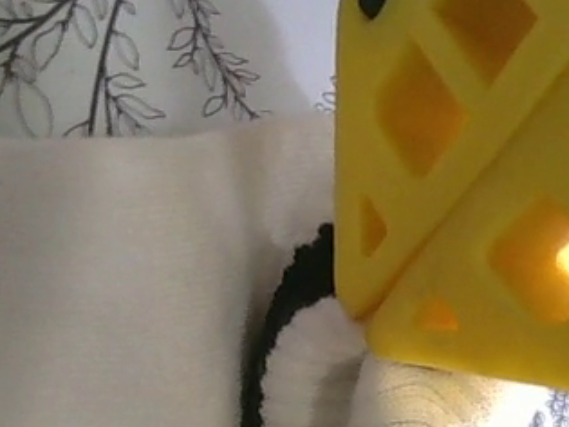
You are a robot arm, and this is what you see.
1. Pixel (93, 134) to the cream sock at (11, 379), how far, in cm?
3.5cm
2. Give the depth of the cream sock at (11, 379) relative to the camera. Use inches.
3.5in
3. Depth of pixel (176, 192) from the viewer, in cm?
10.8cm
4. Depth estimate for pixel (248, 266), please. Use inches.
4.4in
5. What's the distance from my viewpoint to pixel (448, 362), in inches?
2.8in
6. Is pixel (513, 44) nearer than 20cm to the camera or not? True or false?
True
